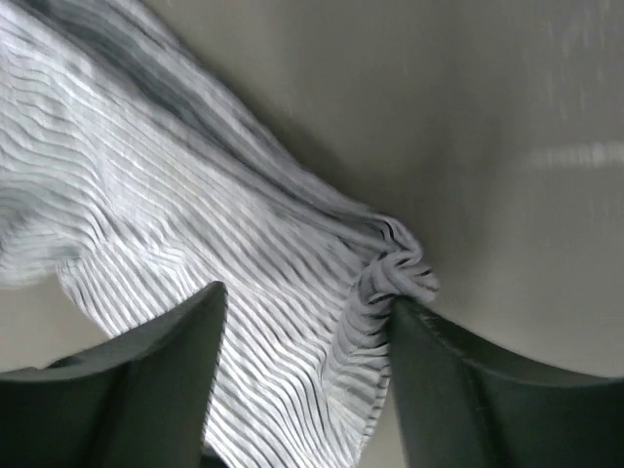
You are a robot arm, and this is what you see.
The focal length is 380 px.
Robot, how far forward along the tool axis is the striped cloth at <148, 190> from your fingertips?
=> 0.03 metres in the pointing direction.
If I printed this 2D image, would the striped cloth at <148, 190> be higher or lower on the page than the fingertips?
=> The striped cloth at <148, 190> is higher in the 2D image.
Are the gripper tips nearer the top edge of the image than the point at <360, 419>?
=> Yes.
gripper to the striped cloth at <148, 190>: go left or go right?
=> From what I can see, left.
